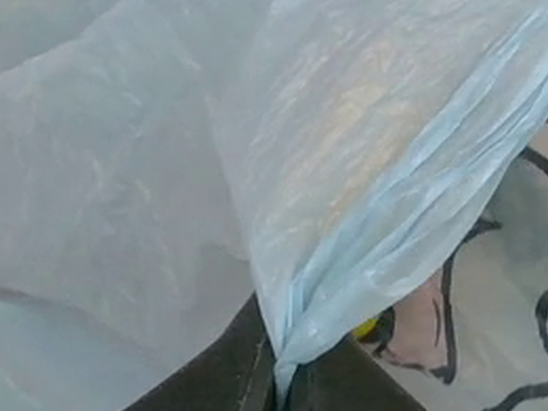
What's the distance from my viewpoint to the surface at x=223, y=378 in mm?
97 millimetres

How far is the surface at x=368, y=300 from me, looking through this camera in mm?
114 millimetres

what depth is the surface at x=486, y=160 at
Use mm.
123 millimetres

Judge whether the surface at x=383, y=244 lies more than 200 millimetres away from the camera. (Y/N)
N

